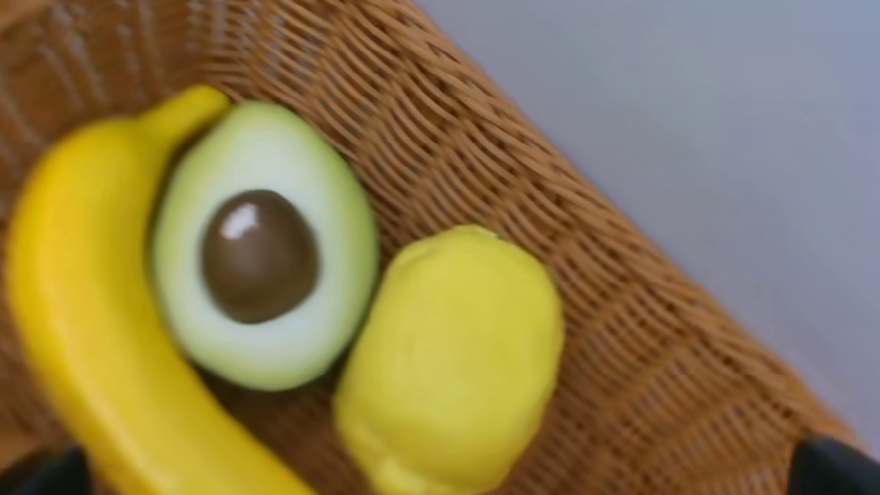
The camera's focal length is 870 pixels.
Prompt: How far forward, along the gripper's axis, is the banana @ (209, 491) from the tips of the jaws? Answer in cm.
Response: That'd be 9 cm.

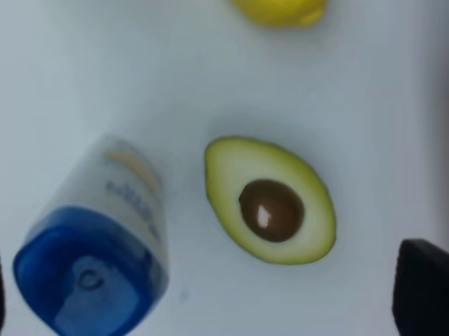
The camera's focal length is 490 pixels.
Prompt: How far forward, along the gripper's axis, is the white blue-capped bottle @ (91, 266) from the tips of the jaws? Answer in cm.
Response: That'd be 3 cm.

